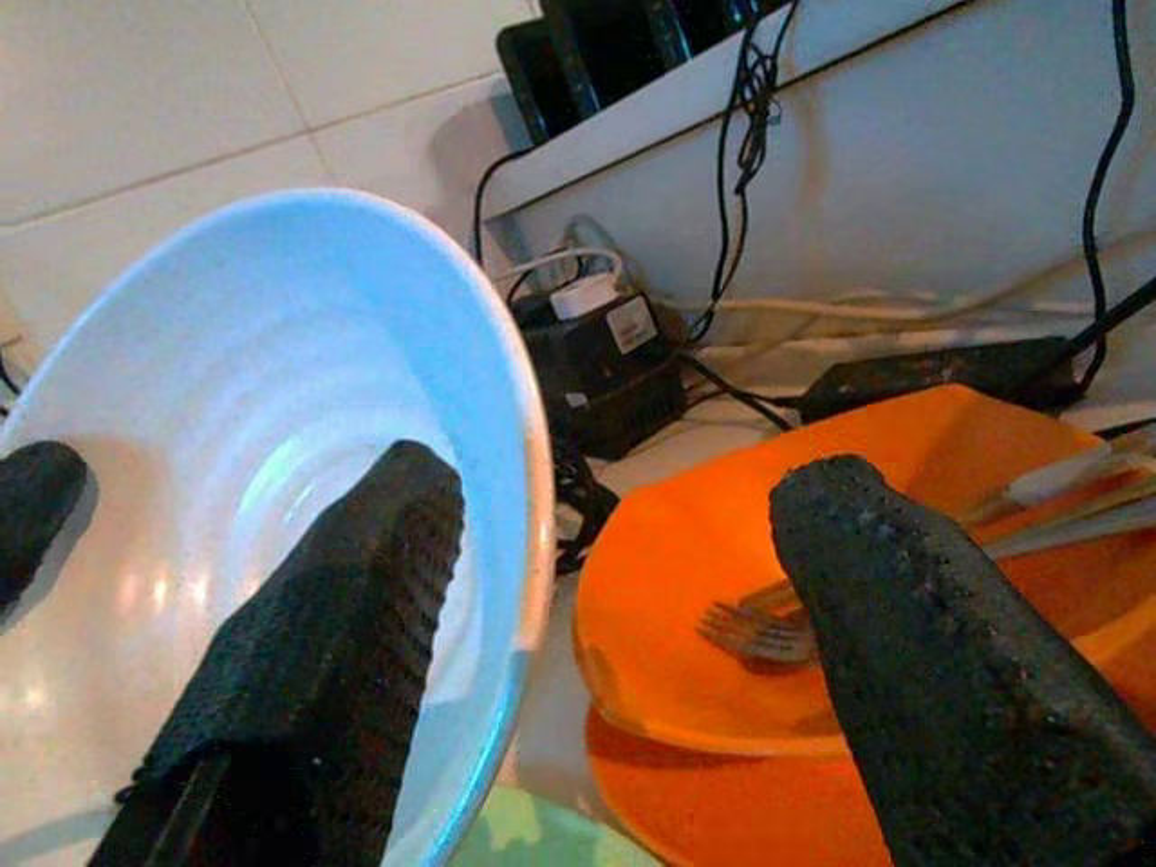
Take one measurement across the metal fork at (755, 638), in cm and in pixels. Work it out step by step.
Real size ≈ 1.9 cm
Opposite edges: (751, 658), (763, 611)
Size in pixels = √((763 - 751)² + (658 - 611)²) = 49 px
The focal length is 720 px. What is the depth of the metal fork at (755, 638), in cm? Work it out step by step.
Depth = focal length × real size / size in pixels = 720 × 1.9 / 49 = 27.9 cm
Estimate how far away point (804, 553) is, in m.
0.093
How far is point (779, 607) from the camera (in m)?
0.280
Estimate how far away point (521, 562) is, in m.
0.112
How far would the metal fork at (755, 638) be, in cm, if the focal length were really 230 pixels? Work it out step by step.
Depth = focal length × real size / size in pixels = 230 × 1.9 / 49 = 8.9 cm
